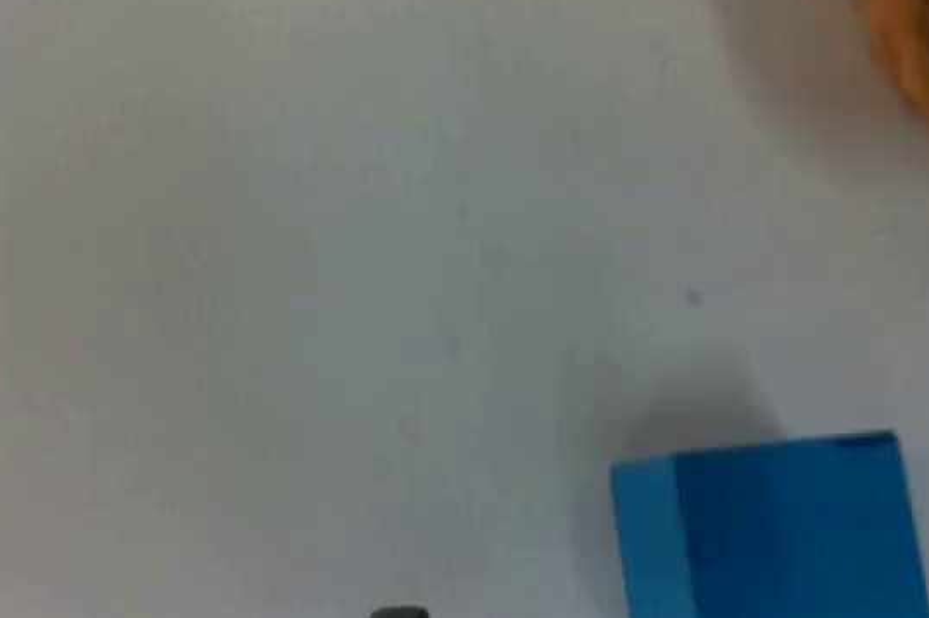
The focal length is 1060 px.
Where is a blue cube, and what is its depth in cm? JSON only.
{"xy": [776, 561], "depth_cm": 20.6}
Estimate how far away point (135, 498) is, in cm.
24.0
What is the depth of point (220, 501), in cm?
24.3
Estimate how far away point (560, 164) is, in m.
0.27
